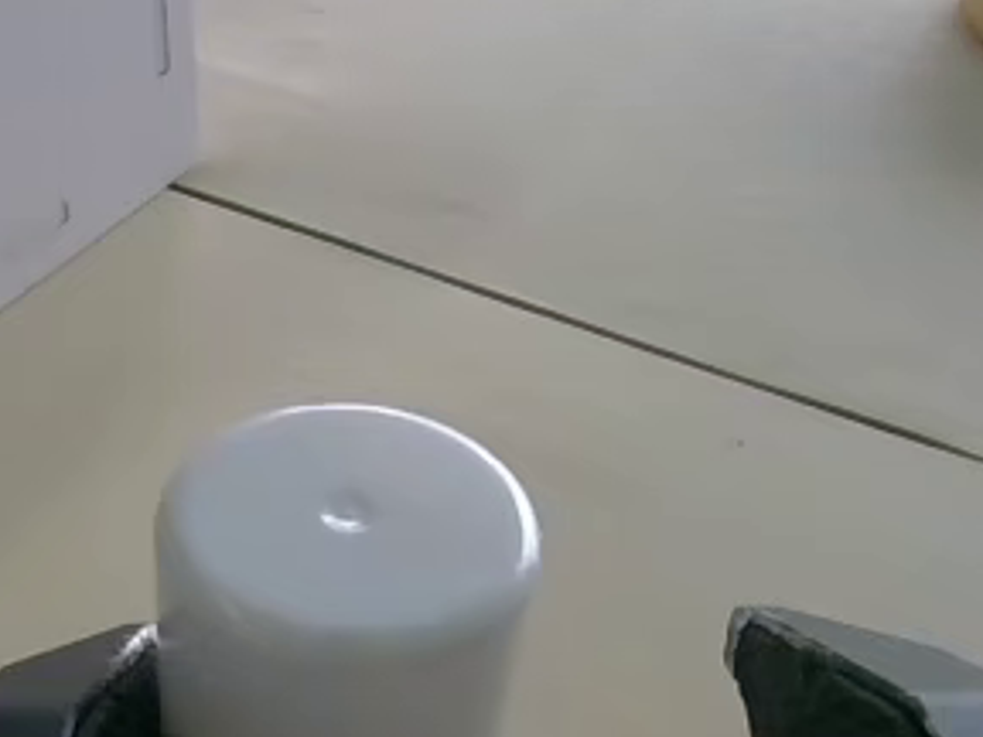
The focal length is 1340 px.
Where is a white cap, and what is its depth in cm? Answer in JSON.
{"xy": [343, 544], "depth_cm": 8.7}
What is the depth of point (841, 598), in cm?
22.8
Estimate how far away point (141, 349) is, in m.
0.28
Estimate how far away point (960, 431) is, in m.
0.26
